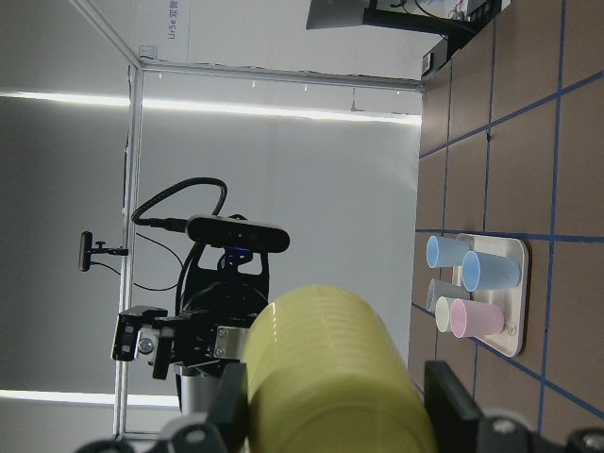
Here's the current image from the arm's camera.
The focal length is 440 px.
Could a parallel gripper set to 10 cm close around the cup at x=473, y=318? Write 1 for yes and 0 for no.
1
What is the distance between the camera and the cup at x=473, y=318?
33.1 in
